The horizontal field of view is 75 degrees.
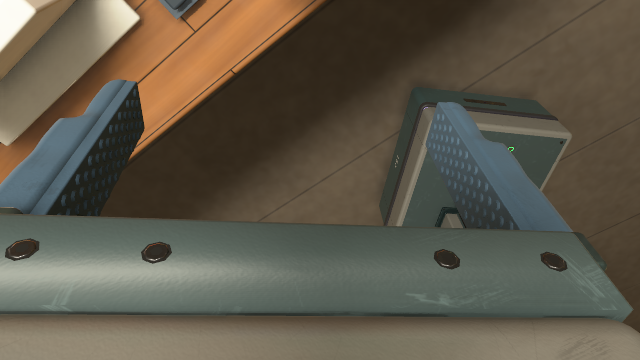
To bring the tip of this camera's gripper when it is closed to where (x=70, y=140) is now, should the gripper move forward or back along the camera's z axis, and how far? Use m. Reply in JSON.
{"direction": "back", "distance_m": 0.048}

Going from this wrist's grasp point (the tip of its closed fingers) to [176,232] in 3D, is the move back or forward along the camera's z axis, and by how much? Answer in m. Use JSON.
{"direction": "back", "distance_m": 0.088}

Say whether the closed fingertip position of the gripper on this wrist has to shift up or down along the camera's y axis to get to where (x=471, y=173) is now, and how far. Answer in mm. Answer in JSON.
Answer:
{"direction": "down", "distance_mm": 23}

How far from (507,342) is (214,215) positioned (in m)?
1.67

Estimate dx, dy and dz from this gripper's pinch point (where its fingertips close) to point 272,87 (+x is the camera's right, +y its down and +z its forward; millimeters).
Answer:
(-144, -276, 1202)

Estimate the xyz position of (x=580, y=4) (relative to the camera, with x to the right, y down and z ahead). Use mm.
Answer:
(783, -527, 1258)

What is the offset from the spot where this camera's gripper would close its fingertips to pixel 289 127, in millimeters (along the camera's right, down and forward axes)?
(-95, -157, 1292)

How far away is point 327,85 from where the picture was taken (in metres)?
1.37

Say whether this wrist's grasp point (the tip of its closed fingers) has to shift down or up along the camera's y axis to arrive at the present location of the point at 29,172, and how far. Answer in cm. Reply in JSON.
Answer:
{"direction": "down", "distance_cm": 2.3}

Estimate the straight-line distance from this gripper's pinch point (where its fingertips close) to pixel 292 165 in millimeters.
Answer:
1389

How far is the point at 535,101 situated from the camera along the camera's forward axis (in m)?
1.39

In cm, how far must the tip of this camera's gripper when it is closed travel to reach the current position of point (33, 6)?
33.5

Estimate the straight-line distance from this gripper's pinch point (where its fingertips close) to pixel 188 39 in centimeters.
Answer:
41.1

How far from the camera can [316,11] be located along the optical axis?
48.45 inches

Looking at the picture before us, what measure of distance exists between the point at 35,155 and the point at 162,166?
1499 millimetres

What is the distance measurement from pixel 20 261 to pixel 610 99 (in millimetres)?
1769

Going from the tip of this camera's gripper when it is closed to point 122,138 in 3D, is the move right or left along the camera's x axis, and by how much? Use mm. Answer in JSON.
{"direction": "left", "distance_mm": 53}

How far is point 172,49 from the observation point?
52.0 centimetres

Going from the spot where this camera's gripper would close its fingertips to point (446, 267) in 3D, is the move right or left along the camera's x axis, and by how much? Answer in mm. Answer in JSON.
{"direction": "right", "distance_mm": 33}

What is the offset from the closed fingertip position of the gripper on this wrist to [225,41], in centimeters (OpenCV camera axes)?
(-10.6, -14.6, 35.6)
